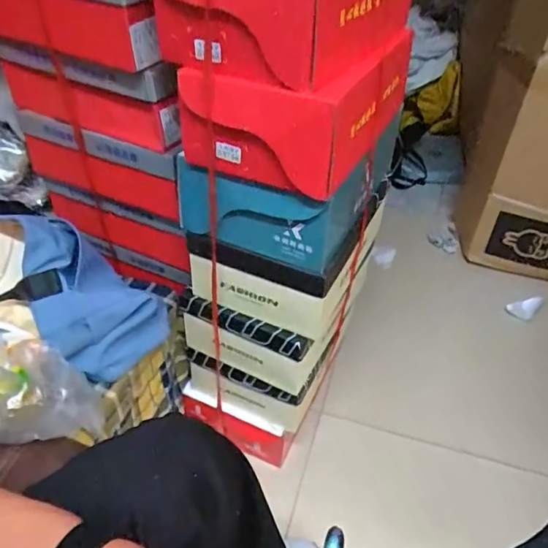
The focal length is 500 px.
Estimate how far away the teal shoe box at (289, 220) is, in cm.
72.2
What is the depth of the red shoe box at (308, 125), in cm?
62.6
